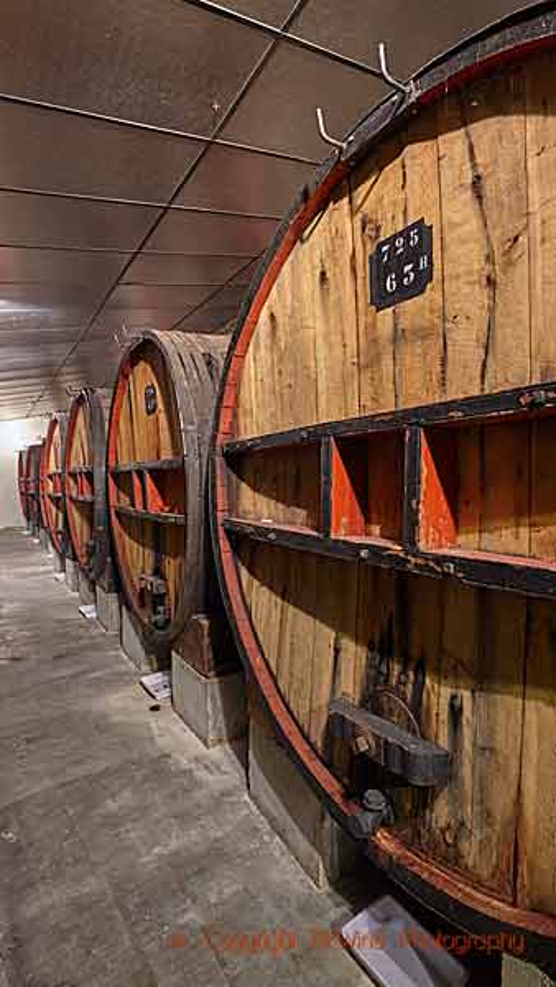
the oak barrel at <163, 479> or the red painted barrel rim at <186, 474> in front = red painted barrel rim
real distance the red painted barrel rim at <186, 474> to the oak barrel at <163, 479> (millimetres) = 899
